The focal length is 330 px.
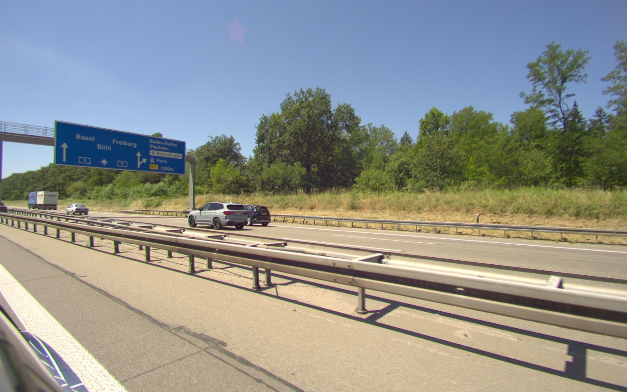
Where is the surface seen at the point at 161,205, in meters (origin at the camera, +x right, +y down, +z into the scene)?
(-24.61, 1.82, 54.59)

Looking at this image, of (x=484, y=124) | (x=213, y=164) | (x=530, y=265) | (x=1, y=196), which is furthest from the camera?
(x=213, y=164)

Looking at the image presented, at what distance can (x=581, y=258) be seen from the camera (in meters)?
10.4

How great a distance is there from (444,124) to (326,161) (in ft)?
66.0

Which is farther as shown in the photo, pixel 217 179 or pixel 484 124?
pixel 217 179

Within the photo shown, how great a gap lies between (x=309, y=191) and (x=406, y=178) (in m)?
12.2

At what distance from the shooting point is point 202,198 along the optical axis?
53071mm

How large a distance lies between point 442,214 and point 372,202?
6.42 m

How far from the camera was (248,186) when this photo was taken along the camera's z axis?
2816 inches

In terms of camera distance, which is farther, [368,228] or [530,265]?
[368,228]

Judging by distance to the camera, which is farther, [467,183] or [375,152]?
[375,152]

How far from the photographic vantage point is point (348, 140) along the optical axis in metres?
51.5

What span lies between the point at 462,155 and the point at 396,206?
13913 mm

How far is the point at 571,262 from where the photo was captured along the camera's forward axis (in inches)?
367

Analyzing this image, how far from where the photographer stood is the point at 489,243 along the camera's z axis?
49.6 feet

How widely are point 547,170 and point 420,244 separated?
2587cm

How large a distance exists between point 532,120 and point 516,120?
8.56 ft

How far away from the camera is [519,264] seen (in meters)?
8.88

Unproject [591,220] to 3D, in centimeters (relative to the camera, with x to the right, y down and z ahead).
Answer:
(1601, 141, 1843)

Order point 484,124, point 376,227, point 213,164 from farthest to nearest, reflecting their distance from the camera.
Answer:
1. point 213,164
2. point 484,124
3. point 376,227

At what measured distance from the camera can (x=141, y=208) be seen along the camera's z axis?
58.5m

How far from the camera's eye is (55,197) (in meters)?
70.3

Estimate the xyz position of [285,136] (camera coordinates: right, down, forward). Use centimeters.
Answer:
(-355, -860, 4942)
